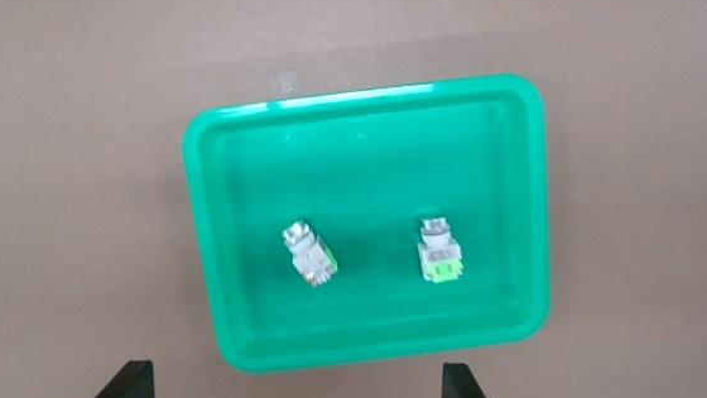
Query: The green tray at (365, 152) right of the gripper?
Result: Yes
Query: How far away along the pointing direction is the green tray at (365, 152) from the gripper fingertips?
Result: 0.316 metres
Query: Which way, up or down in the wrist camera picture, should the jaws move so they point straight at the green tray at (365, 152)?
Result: Up
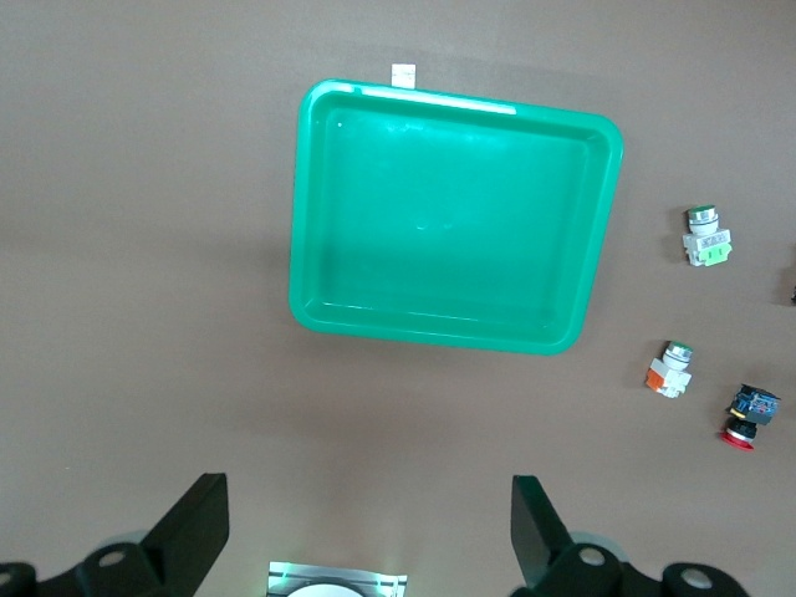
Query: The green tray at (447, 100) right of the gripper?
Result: Yes
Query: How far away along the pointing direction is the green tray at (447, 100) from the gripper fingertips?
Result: 0.331 metres
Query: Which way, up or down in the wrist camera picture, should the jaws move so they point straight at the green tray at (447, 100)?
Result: Up
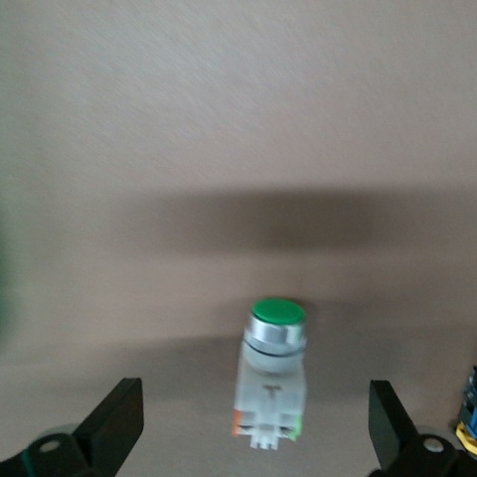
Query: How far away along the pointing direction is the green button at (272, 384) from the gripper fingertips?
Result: 0.009 metres
